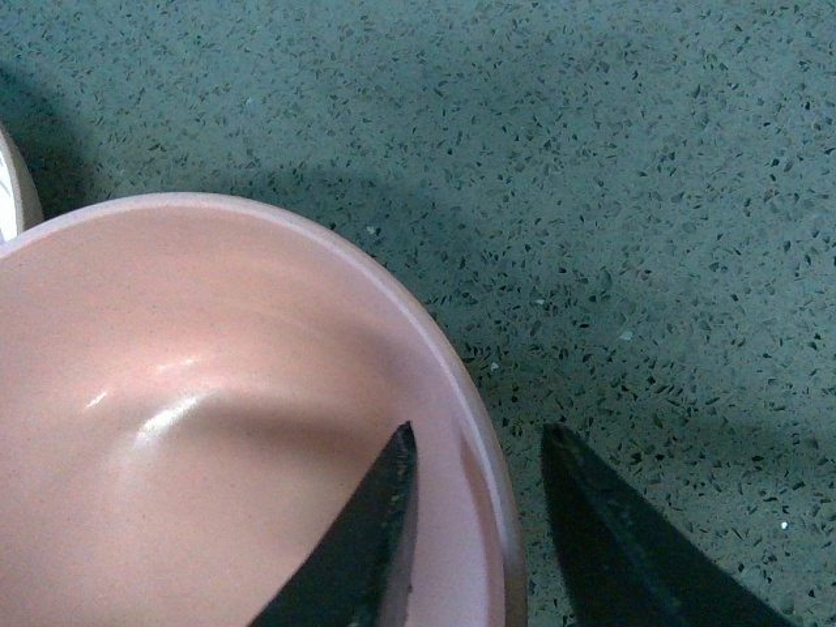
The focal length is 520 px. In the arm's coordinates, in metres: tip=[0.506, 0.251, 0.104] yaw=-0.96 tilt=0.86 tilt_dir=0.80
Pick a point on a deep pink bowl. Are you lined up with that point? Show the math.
Deep pink bowl: pixel (158, 433)
Going straight down, the gripper lands at: (459, 436)
Offset right in the picture ≈ -0.085 m
Offset up in the picture ≈ 0.004 m
Picture right, in the arm's axes = (cos(yaw), sin(yaw)) = (cos(-0.96), sin(-0.96)) = (0.574, -0.819)
Picture up, in the arm's axes = (-sin(yaw), cos(yaw)) = (0.819, 0.574)
Move = offset right × picture right + offset up × picture up = -0.085 × (0.574, -0.819) + 0.004 × (0.819, 0.574) = (-0.046, 0.072) m
Target = tip + move = (0.506, 0.251) + (-0.046, 0.072) = (0.460, 0.323) m
Distance to move = √((-0.046)² + 0.072²) = 0.085 m
Lined up (within 0.02 m)? 0.085 ≥ 0.02, so no
